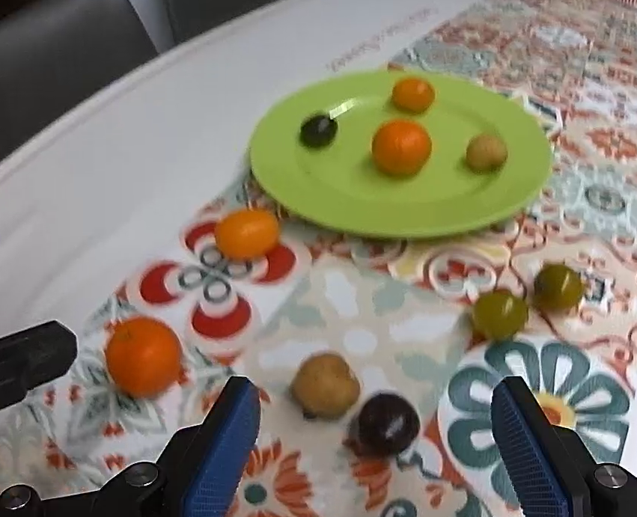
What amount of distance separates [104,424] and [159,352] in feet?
0.178

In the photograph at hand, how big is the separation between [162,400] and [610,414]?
0.222 metres

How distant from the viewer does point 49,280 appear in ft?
0.950

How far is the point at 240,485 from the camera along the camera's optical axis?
185 millimetres

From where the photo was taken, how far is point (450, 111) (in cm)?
36.6

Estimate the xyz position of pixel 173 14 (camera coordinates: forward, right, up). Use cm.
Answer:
(94.8, -35.9, 57.0)

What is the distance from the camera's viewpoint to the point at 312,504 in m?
0.176

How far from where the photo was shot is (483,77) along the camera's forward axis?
1.404ft

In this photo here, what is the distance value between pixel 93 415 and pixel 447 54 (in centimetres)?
48.7

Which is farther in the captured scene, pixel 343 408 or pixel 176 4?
pixel 176 4

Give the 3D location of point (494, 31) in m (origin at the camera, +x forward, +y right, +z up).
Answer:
(0.530, 0.226, 0.305)

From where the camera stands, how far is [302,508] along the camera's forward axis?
175mm

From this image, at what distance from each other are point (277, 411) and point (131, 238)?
172 mm

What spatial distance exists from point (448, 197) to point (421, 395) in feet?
0.463

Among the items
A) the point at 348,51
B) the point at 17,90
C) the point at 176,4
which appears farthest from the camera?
the point at 176,4

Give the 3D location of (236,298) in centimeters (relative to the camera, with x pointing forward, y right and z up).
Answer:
(26.0, -4.7, -2.3)

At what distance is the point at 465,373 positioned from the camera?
21.0 cm

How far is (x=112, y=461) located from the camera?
19.6cm

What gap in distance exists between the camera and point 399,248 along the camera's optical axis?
0.272 metres

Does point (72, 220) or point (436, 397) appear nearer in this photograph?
point (436, 397)

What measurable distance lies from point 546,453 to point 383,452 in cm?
10.7

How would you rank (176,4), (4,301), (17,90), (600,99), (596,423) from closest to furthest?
(596,423), (4,301), (600,99), (17,90), (176,4)

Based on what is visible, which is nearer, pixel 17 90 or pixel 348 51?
pixel 348 51
